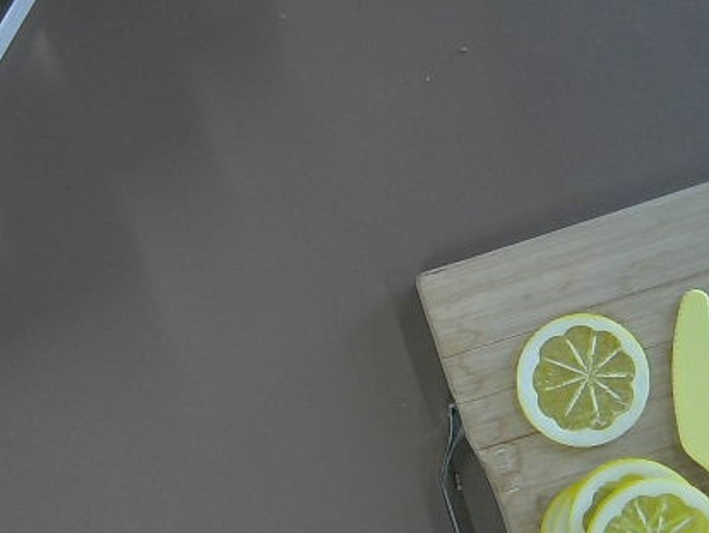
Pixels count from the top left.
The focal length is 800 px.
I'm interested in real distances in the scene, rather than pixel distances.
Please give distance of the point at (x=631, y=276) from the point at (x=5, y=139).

311mm

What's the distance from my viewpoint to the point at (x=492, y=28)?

399mm

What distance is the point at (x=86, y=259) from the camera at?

391mm

